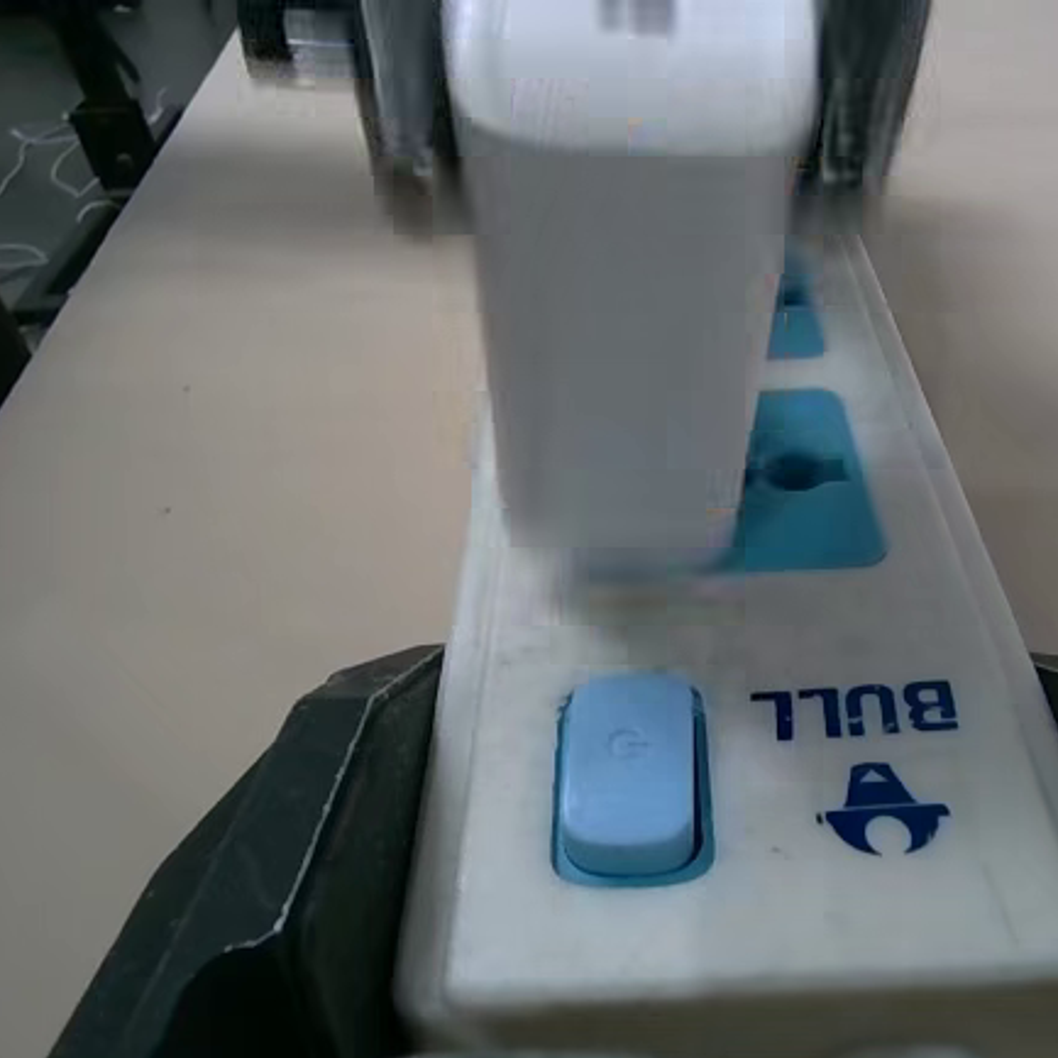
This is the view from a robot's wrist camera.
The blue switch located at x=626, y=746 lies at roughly 7.9 cm from the camera.
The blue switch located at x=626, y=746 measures 1.1 cm across.
